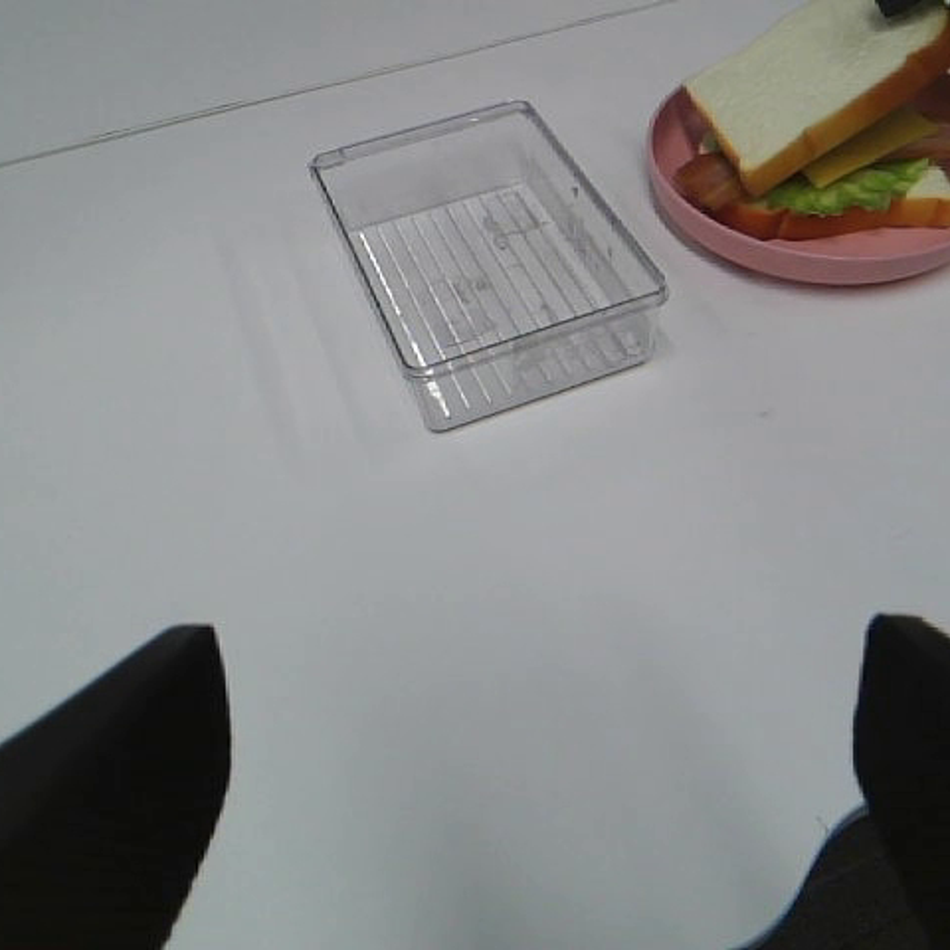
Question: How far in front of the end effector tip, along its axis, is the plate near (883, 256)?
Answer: 39.6 cm.

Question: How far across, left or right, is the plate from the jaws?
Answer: 18.2 cm to the right.

